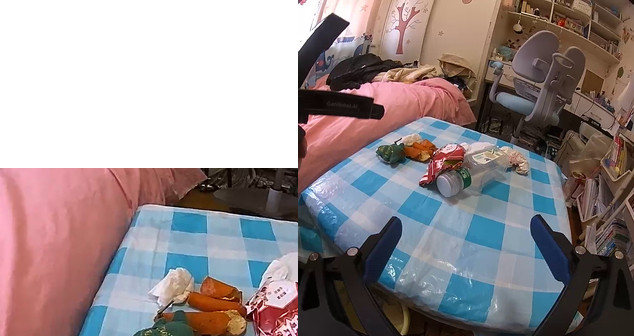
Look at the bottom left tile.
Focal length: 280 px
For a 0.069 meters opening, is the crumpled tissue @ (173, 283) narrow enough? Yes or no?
Yes.

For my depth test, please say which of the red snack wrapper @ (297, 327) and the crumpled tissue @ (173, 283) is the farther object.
crumpled tissue

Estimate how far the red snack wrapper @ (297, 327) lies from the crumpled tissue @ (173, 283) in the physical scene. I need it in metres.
0.143

